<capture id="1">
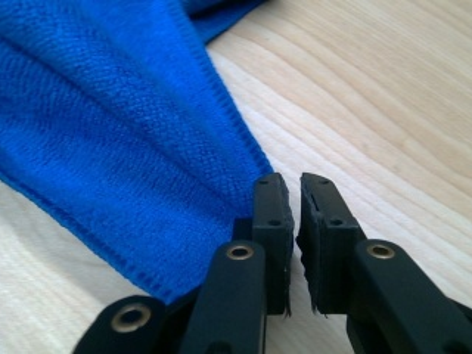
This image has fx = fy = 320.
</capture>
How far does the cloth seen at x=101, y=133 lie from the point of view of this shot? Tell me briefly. It's roughly 0.104m from the lens.
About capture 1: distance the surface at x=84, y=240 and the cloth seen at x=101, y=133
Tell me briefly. approx 0.033m
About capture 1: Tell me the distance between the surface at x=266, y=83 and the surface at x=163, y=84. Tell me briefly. They're about 0.055m apart.
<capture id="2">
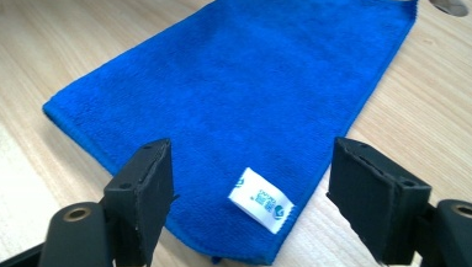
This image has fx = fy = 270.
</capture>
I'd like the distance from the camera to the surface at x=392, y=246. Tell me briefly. About 0.070m from the camera.
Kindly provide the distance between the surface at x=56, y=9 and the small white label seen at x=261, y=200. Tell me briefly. 0.221m or so.
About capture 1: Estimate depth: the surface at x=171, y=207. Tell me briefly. Depth: 0.098m.
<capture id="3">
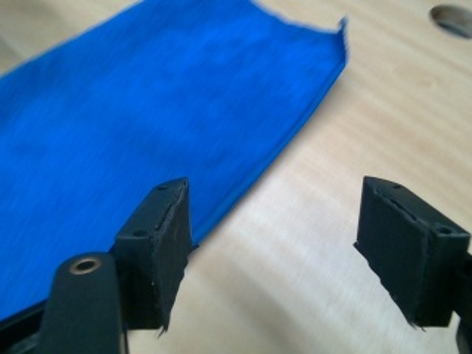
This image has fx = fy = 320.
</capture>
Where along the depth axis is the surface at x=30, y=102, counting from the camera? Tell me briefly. The depth is 0.189m.
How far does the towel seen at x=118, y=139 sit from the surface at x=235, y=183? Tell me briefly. Approximately 0.070m.
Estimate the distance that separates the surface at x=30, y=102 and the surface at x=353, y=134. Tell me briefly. About 0.192m.
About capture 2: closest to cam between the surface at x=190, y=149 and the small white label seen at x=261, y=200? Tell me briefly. The small white label seen at x=261, y=200, it seems.
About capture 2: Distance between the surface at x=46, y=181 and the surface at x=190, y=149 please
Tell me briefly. That's roughly 0.081m.
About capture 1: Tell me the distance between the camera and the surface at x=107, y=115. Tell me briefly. Close to 0.104m.
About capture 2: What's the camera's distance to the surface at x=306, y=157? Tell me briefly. Somewhere near 0.177m.
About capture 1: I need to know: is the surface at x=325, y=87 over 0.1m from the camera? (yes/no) yes
